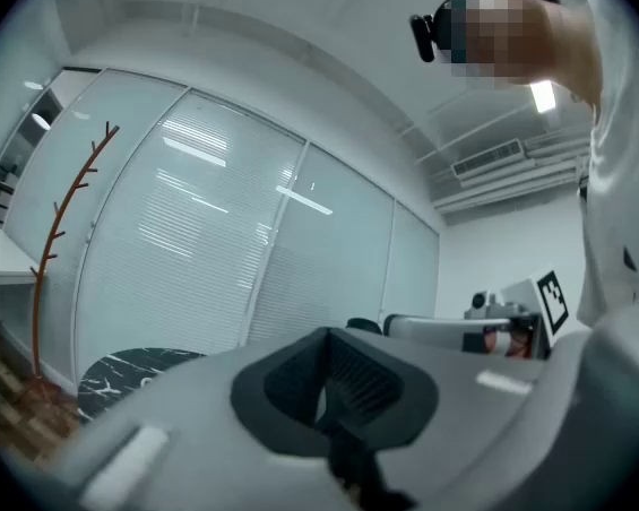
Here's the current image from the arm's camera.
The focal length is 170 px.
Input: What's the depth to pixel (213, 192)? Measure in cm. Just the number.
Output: 92.5
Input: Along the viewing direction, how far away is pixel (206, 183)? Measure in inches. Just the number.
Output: 35.6
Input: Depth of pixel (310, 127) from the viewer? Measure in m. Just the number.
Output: 1.289
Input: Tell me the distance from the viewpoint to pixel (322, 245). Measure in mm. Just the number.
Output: 1275
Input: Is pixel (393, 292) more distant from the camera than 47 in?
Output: Yes
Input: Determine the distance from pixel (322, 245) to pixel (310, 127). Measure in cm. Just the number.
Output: 107.9
